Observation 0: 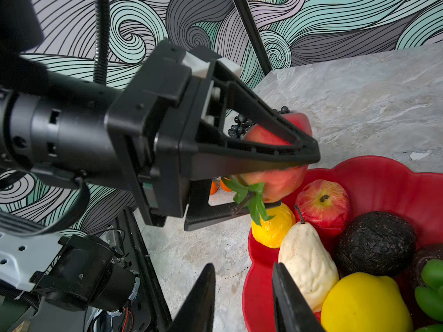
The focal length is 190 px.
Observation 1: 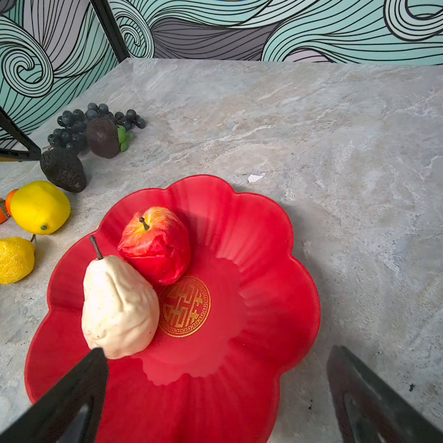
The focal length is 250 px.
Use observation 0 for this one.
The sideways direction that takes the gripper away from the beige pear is left.
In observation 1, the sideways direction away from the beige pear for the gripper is right.
